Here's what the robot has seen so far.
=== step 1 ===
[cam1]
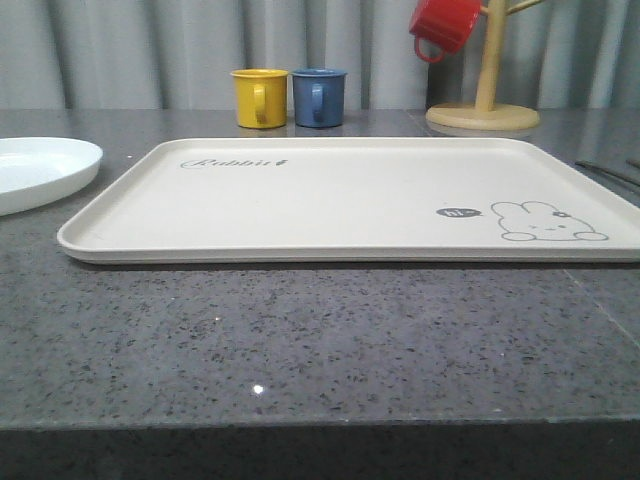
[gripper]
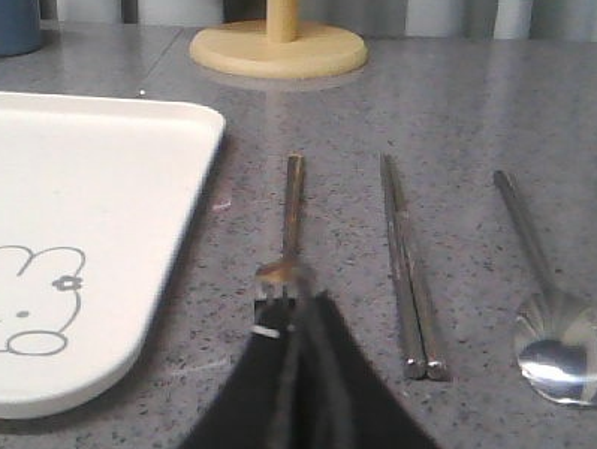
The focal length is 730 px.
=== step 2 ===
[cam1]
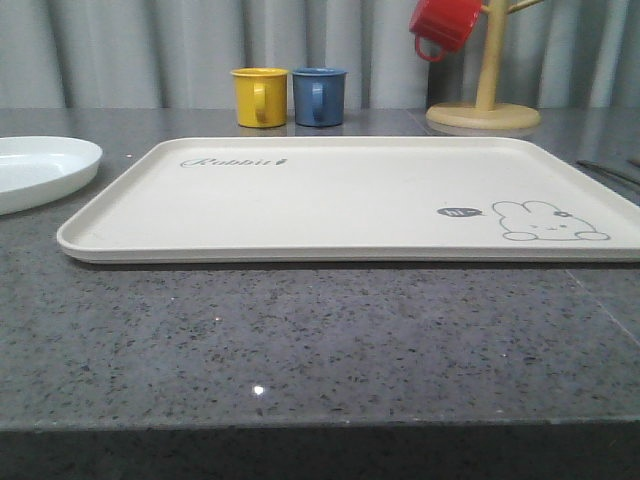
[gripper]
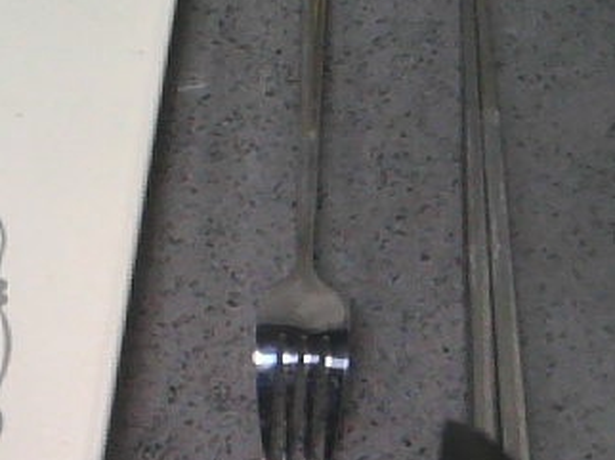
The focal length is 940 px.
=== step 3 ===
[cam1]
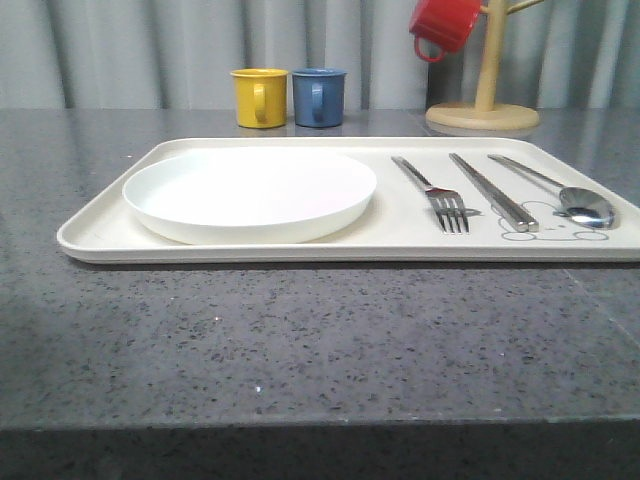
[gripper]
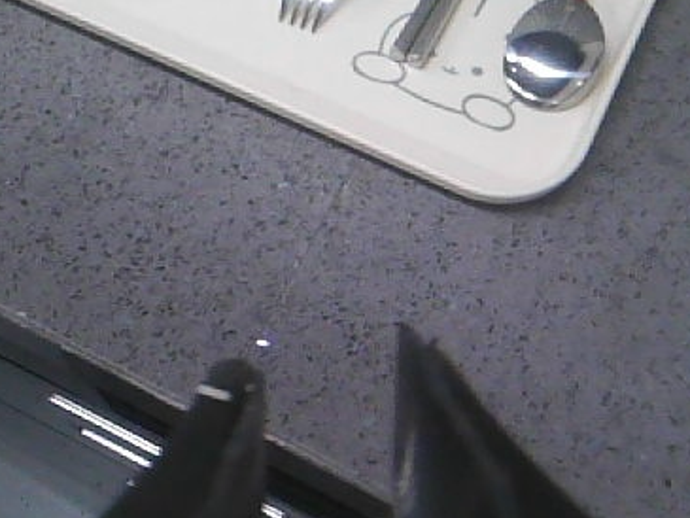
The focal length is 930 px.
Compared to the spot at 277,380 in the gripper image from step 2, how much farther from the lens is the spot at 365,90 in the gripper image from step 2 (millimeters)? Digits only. 56
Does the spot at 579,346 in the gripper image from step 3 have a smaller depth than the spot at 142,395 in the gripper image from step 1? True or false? False
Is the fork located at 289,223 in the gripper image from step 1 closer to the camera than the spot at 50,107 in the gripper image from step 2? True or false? False
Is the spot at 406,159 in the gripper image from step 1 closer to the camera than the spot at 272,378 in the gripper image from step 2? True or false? False
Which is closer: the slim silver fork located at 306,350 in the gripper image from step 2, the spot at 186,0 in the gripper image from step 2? slim silver fork located at 306,350 in the gripper image from step 2
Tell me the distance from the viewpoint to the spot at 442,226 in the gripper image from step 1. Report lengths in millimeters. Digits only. 351
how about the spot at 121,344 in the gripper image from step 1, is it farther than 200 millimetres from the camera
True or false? True
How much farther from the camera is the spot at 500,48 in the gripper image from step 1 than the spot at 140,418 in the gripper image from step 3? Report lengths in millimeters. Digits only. 314
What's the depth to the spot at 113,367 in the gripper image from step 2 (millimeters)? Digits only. 231
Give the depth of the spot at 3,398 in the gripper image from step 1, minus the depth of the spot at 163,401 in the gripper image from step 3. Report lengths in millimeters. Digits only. -89
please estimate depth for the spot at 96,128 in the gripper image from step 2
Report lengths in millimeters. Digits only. 281
